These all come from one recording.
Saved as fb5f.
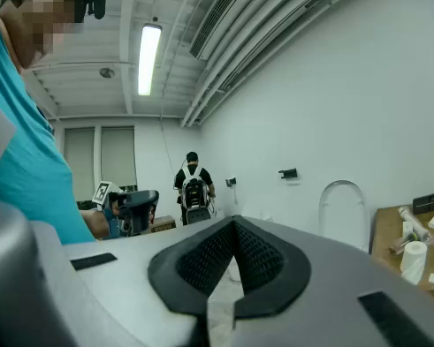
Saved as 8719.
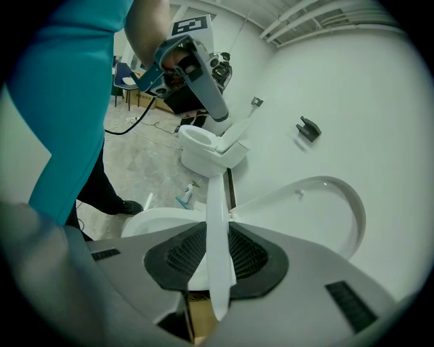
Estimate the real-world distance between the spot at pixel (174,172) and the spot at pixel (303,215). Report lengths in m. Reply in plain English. From the spot at pixel (174,172) to the spot at pixel (303,215) it is 1.14 metres.
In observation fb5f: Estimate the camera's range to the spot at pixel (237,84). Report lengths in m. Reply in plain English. Relative to the camera, the spot at pixel (237,84) sits at a depth of 1.67 metres.
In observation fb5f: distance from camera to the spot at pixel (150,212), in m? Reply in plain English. The photo places the spot at pixel (150,212) at a depth of 0.33 metres.
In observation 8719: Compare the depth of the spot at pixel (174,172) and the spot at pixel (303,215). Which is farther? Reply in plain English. Of the spot at pixel (174,172) and the spot at pixel (303,215), the camera is farther from the spot at pixel (174,172).
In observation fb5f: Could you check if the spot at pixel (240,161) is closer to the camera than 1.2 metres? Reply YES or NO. NO
